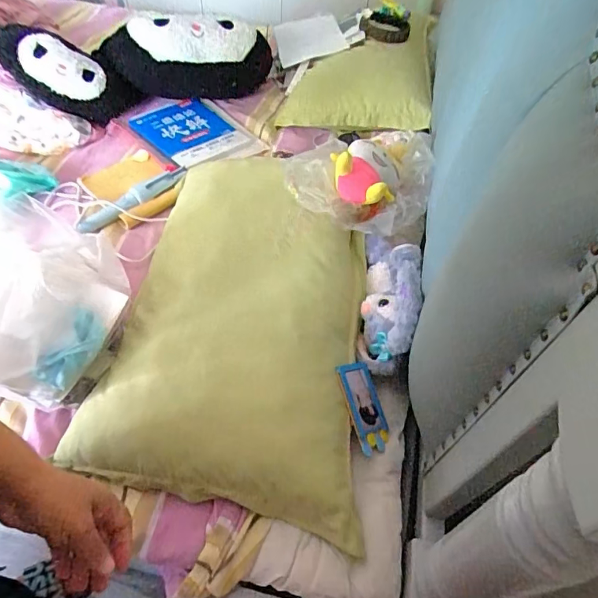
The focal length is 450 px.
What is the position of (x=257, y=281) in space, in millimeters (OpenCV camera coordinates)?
(-67, -28, 715)

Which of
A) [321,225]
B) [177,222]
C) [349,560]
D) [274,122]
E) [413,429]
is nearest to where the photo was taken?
[349,560]

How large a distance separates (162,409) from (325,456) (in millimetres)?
223

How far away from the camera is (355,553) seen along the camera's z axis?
1.798 feet

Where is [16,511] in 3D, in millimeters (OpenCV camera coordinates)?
(-231, 174, 367)

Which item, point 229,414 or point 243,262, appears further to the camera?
point 243,262

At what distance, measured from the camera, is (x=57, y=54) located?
3.804ft

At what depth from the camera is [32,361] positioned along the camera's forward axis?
599 mm

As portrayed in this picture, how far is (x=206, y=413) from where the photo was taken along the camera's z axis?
583 mm

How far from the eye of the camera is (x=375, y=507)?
604mm

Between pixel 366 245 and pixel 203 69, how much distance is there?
2.734 ft

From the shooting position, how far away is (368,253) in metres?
0.767

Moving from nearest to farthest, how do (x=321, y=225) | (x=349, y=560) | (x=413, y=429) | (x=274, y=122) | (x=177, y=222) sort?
(x=349, y=560) < (x=413, y=429) < (x=321, y=225) < (x=177, y=222) < (x=274, y=122)

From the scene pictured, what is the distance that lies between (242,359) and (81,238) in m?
0.308

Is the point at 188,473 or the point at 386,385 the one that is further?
the point at 386,385

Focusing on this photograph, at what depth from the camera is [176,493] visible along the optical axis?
588 mm

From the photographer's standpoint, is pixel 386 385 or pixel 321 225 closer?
pixel 386 385

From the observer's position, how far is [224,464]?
0.563m

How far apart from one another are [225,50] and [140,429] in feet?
3.402

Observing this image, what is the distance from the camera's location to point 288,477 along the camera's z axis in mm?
560

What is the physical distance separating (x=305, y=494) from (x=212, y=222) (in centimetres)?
51.7

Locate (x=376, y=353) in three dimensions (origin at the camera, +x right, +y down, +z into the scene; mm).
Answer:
(116, 81, 668)

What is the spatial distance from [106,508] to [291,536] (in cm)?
26.0
